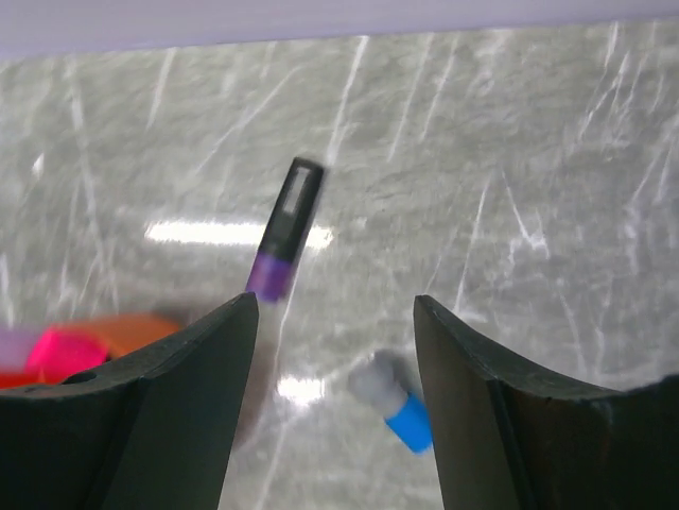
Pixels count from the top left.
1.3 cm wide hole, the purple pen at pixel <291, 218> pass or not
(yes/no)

No

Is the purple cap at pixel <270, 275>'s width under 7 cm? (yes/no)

Yes

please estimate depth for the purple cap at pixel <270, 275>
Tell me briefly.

30.1 cm.

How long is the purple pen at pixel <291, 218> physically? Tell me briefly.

My estimate is 10.5 cm.

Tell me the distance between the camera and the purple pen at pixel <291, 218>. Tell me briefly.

Looks like 29.7 cm.

